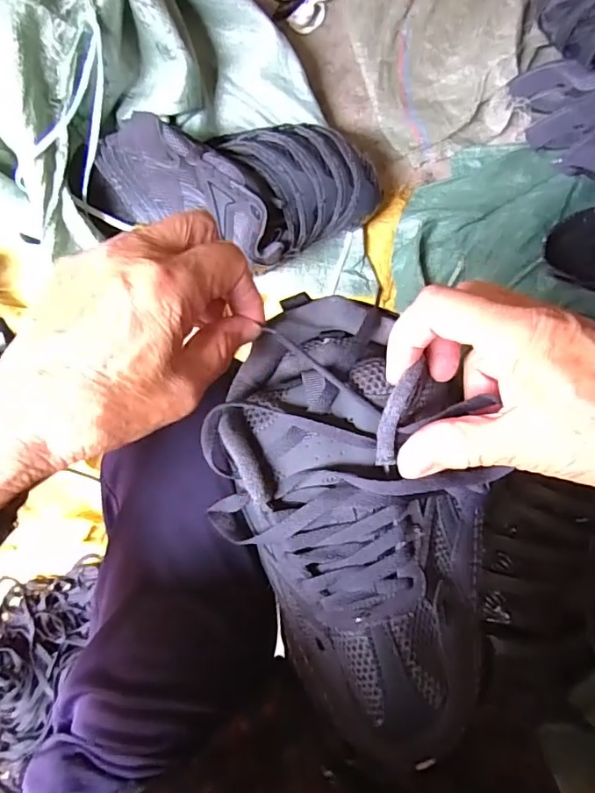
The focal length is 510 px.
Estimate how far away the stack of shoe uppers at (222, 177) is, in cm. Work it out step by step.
Edge pixels: (90, 180), (379, 202)
True size: about 37.5 cm
Size in pixels = sqrt((379 - 90)^2 + (202 - 180)^2) = 290 px
Depth = focal length * true size / size in pixels = 510 * 37.5 / 290 = 65.9 cm
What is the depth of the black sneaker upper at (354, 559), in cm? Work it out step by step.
Edge pixels: (363, 302), (363, 755)
True size: about 23.4 cm
Size in pixels = 755 - 302 = 453 px
Depth = focal length * true size / size in pixels = 510 * 23.4 / 453 = 26.3 cm
